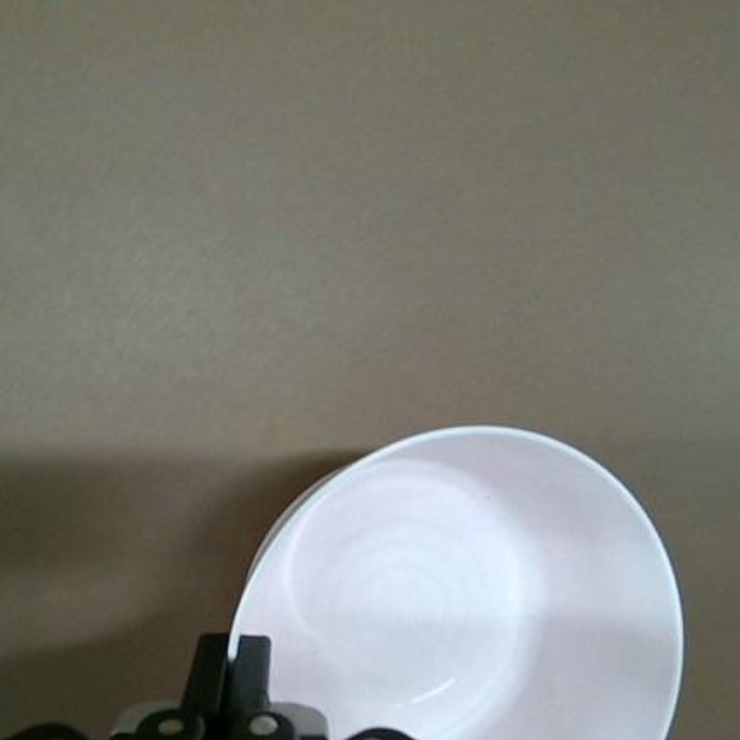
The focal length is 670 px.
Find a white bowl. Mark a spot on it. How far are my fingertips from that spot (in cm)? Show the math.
Where the fingertips would meet: pixel (232, 674), depth ~ 16.4 cm
White bowl: pixel (466, 594), depth ~ 19.9 cm
Ahead = object depth - fingertip depth = 19.9 - 16.4 = 3.5 cm
Right of the fingertips ~ 6.8 cm
Down from the fingertips ~ -1.1 cm
Total distance = sqrt(ahead**2 + right**2 + down**2) = sqrt(3.5**2 + 6.8**2 + (-1.1)**2) = 7.7 cm
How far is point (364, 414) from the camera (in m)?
0.20
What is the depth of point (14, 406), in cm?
17.5
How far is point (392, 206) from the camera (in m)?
0.20
